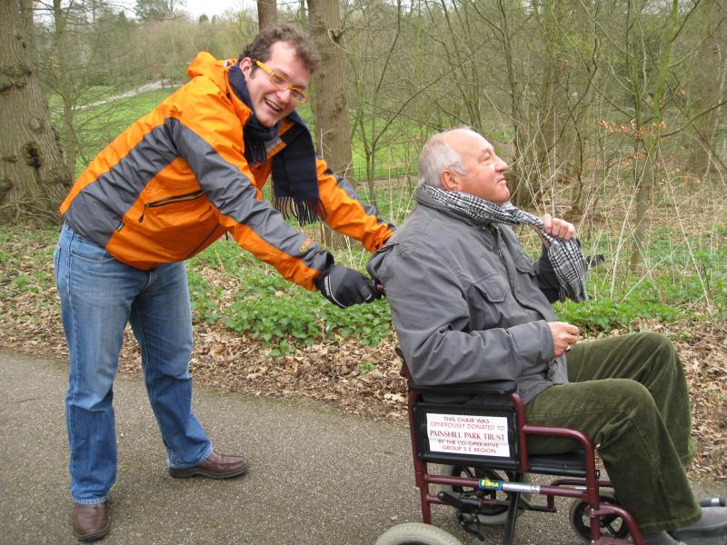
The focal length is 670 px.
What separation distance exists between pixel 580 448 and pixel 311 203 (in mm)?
1570

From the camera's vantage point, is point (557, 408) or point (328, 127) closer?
point (557, 408)

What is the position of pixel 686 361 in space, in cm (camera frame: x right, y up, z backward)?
(212, -58, -438)

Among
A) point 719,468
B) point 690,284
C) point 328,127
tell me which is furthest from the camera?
point 328,127

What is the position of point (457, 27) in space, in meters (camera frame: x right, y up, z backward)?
(1.44, 3.74, -10.20)

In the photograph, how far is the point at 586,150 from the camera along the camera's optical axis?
10.2 metres

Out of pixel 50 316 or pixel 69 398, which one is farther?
pixel 50 316

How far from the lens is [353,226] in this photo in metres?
3.13

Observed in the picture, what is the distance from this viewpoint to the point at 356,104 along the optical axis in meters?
10.4

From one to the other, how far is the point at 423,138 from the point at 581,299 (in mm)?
8595

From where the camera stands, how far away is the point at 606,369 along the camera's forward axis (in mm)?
2713

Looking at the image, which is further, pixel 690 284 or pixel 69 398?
pixel 690 284

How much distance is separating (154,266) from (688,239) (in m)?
5.64

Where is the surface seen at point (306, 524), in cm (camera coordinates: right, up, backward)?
(-26, -115, -304)

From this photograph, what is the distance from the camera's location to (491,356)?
2271 millimetres

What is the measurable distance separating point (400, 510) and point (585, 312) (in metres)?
2.48

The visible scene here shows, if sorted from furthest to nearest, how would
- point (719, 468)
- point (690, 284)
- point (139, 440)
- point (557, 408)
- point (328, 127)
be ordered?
point (328, 127) > point (690, 284) > point (139, 440) > point (719, 468) > point (557, 408)

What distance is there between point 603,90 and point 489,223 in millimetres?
6997

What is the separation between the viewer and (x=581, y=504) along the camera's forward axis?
274 centimetres

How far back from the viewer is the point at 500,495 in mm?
3201

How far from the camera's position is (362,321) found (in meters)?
5.21

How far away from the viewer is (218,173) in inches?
98.7

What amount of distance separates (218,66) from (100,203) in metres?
0.75
